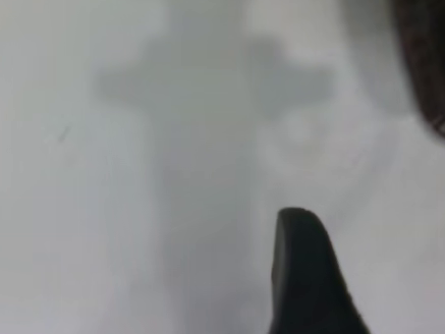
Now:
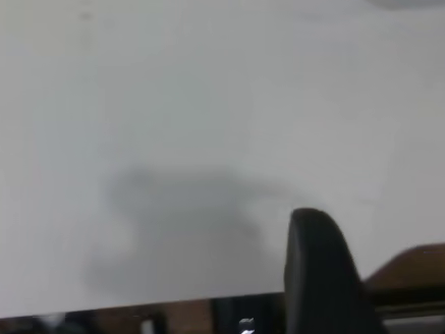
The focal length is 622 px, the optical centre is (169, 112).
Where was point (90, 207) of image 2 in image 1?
[90, 324]
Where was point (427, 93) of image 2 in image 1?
[435, 203]
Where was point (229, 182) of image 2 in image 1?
[230, 297]
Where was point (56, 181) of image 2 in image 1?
[53, 301]
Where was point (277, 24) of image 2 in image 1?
[273, 135]
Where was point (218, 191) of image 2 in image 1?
[219, 306]
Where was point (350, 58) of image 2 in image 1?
[353, 169]
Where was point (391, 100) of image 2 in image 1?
[397, 211]
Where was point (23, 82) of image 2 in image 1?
[7, 204]
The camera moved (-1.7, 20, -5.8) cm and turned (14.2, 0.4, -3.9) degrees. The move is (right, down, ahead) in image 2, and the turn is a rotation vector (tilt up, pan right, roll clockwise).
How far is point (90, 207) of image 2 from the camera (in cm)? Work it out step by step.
Match in image 1: (90, 324)
Lens distortion: small
Without the rotation = (90, 324) rotated by (-14.2, -0.4, 3.9) degrees = (53, 509)
Parallax in y = 509 - 207 = 302 px
Pixels from centre = 509 - 112 = 397 px
Depth = (focal length × move down - pixels from centre × move ahead) / parallax = (622 × 20 - 397 × (-5.8)) / 302 = (12440 - (-2302.6)) / 302 = 14742.6 / 302 = 48.8 cm
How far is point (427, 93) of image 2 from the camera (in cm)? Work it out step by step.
Match in image 1: (435, 203)
Lens distortion: small
Without the rotation = (435, 203) rotated by (-14.2, -0.4, 3.9) degrees = (437, 389)
Parallax in y = 389 - 93 = 296 px
Pixels from centre = 389 - 112 = 277 px
Depth = (focal length × move down - pixels from centre × move ahead) / parallax = (622 × 20 - 277 × (-5.8)) / 296 = (12440 - (-1606.6)) / 296 = 14046.6 / 296 = 47.5 cm
